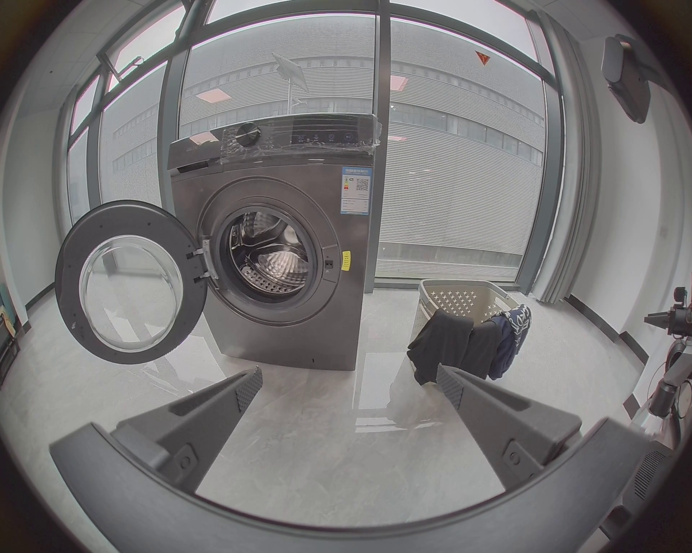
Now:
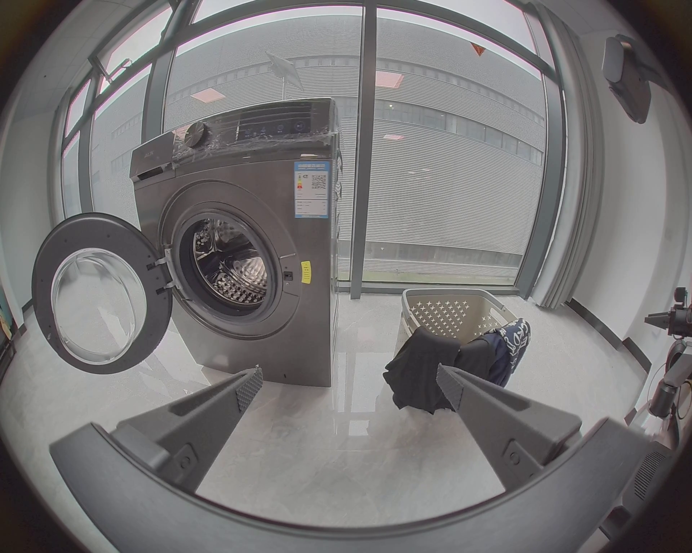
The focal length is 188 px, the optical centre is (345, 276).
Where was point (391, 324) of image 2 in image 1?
[403, 316]
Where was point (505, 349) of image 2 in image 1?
[510, 329]
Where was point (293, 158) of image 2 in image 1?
[341, 164]
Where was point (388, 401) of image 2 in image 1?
[407, 380]
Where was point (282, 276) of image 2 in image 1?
[323, 265]
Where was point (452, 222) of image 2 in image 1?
[457, 222]
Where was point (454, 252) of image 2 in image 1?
[459, 249]
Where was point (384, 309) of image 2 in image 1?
[395, 302]
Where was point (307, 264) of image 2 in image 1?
[348, 253]
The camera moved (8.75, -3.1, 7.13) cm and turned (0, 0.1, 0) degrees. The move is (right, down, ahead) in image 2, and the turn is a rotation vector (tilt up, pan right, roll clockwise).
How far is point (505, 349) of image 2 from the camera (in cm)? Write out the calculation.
Same point in image 1: (510, 329)
Lens distortion: too large to triangulate
Estimated depth: about 39.5 cm
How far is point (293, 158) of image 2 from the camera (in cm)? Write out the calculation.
Same point in image 1: (341, 164)
Lens distortion: too large to triangulate
Estimated depth: about 30.9 cm
